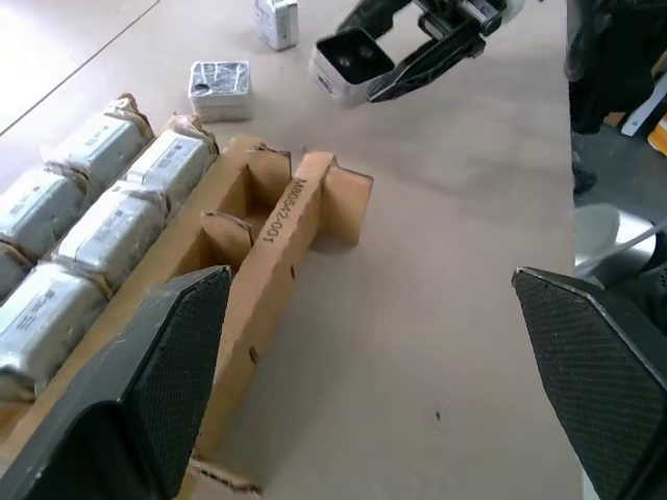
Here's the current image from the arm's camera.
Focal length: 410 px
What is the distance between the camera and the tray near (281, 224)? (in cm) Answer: 19.6
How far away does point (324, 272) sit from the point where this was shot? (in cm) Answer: 22.4
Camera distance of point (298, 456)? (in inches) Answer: 6.7
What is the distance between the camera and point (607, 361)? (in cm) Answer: 6.8
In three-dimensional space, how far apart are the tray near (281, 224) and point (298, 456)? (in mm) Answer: 103
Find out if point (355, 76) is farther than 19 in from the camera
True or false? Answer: false
